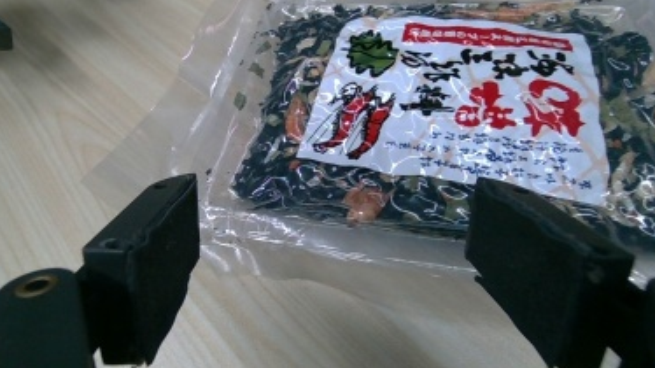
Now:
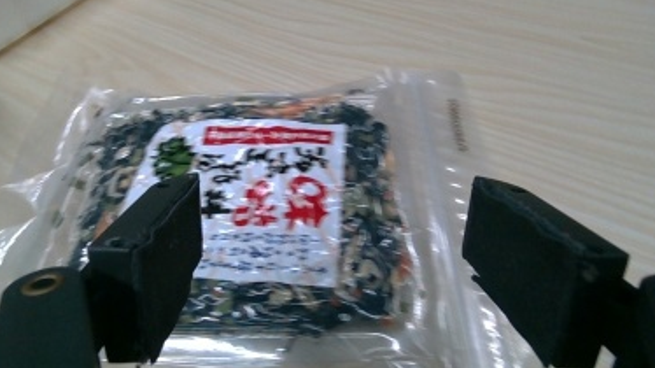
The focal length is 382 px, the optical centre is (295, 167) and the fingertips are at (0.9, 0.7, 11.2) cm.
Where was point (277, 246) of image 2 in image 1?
[520, 151]
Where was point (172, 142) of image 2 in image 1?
[365, 37]
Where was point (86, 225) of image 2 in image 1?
[273, 110]
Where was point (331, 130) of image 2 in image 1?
[567, 38]
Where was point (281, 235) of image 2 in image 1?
[523, 141]
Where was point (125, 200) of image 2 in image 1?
[318, 89]
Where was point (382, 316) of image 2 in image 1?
out of view
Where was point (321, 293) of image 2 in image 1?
[587, 211]
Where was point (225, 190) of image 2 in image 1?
[442, 87]
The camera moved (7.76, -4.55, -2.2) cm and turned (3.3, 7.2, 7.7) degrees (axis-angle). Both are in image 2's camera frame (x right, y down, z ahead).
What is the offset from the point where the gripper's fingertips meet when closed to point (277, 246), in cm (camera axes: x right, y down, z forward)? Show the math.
In image 1: (520, 151)
Lens distortion: small
Without the rotation = (520, 151) rotated by (-3.3, -7.2, -7.7) degrees = (457, 148)
Disparity in x = 457 - 277 = 180 px
Pixels from centre = 457 - 295 = 162 px
Depth = (focal length · move right - pixels from centre · move ahead) / disparity = (382 · 7.76 - 162 · (-2.2)) / 180 = (2964.32 - (-356.4)) / 180 = 3320.72 / 180 = 18.4 cm
Right of the camera = (x - centre x) · depth / focal length = (277 - 295) · 18.4 / 382 = -0.9 cm
Down from the camera = (y - centre y) · depth / focal length = (246 - 167) · 18.4 / 382 = 3.8 cm
From the fingertips = (right, down, depth) - fingertips = (-0.9, 3.8, 18.4) - (0.9, 0.7, 11.2) = (-1.8, 3.1, 7.2) cm
Between the fingers? no
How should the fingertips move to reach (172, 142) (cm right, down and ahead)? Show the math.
In image 1: (365, 37)
Lens distortion: small
Without the rotation = (365, 37) rotated by (-3.3, -7.2, -7.7) degrees = (300, 58)
Disparity in x = 300 - 172 = 128 px
Pixels from centre = 300 - 295 = 5 px
Depth = (focal length · move right - pixels from centre · move ahead) / disparity = (382 · 7.76 - 5 · (-2.2)) / 128 = (2964.32 - (-11)) / 128 = 2975.32 / 128 = 23.2 cm
Right of the camera = (x - centre x) · depth / focal length = (172 - 295) · 23.2 / 382 = -7.5 cm
Down from the camera = (y - centre y) · depth / focal length = (142 - 167) · 23.2 / 382 = -1.5 cm
From the fingertips = (right, down, depth) - fingertips = (-7.5, -1.5, 23.2) - (0.9, 0.7, 11.2) = (-8.4, -2.2, 12.0) cm
Between the fingers? no
